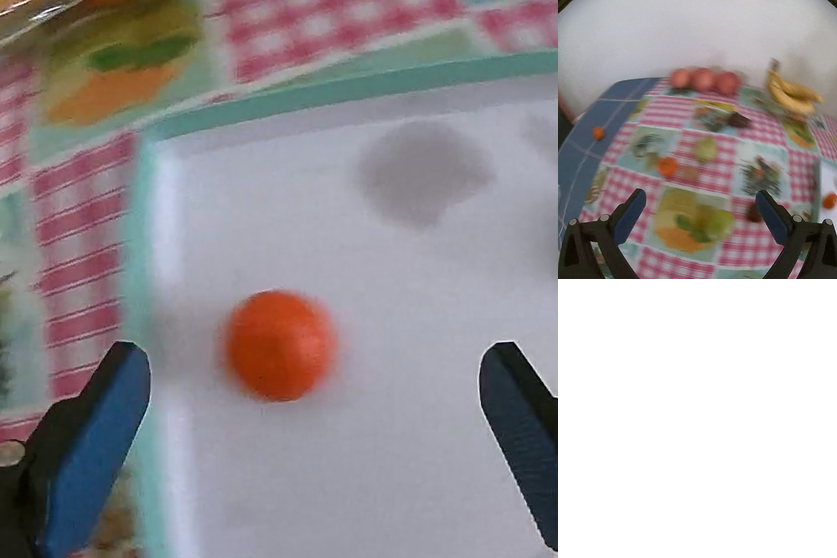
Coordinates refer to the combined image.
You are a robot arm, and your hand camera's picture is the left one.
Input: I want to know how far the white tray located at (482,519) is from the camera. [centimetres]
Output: 15.7 cm, roughly.
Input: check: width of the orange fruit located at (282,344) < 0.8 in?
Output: Nope
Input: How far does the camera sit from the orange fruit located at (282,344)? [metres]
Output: It's roughly 0.163 m from the lens.
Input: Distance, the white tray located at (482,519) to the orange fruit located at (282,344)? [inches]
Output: Around 3.9 in.
